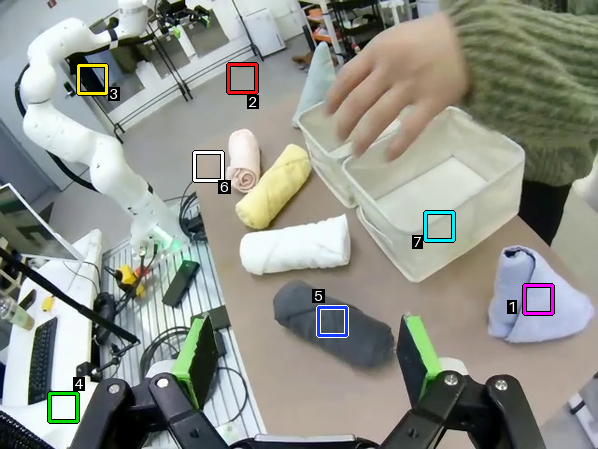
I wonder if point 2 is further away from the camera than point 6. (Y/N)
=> Y
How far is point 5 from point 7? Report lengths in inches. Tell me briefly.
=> Just about 8.6 in.
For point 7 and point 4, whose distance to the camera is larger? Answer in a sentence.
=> It would be point 7.
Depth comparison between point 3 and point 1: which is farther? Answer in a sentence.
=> Point 3 is more distant.
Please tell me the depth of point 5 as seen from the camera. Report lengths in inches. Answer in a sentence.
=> The depth is 19.9 in.
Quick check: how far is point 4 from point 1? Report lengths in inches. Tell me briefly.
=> About 25.2 in, straight-line.
